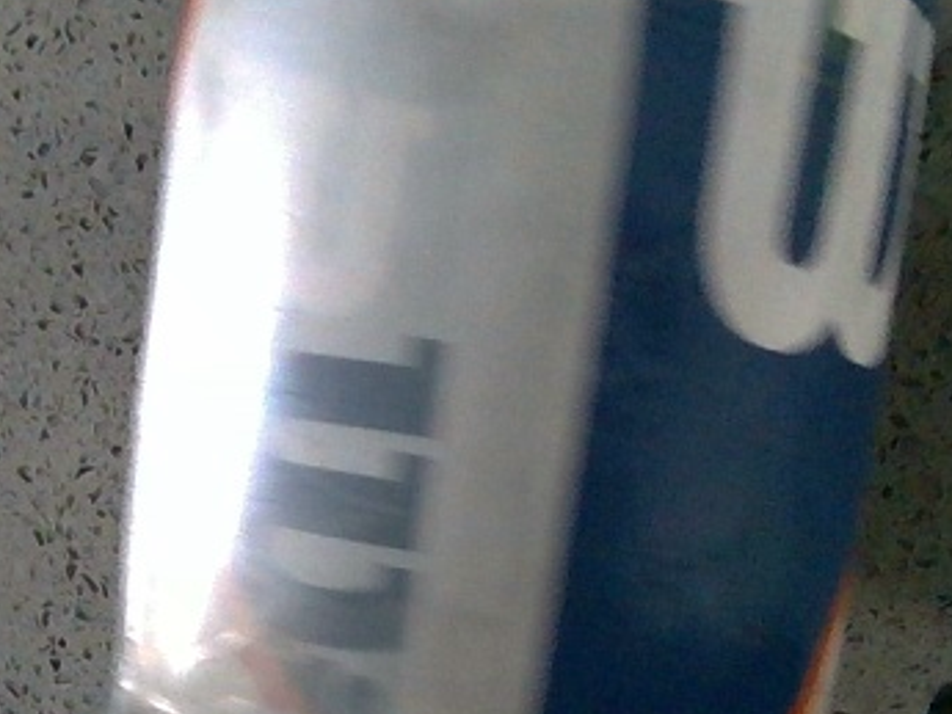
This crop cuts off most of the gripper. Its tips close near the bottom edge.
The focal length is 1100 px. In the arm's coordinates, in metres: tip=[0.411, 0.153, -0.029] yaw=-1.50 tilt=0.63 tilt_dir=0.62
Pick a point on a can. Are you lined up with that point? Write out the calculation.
Can: at (539, 423)
Where the gripper would land, going straight down: (432, 708)
Error right in the picture ≈ 0.013 m
Error up in the picture ≈ 0.026 m
Picture right, in the arm's axes = (cos(yaw), sin(yaw)) = (cos(-1.50), sin(-1.50)) = (0.071, -0.997)
Picture up, in the arm's axes = (-sin(yaw), cos(yaw)) = (0.997, 0.071)
Move = error right × picture right + error up × picture up = 0.013 × (0.071, -0.997) + 0.026 × (0.997, 0.071) = (0.027, -0.011) m
Goal = tip + move = (0.411, 0.153) + (0.027, -0.011) = (0.438, 0.142) m
Distance to move = √(0.027² + (-0.011)²) = 0.029 m
Lined up (within 0.02 m)? 0.029 ≥ 0.02, so no
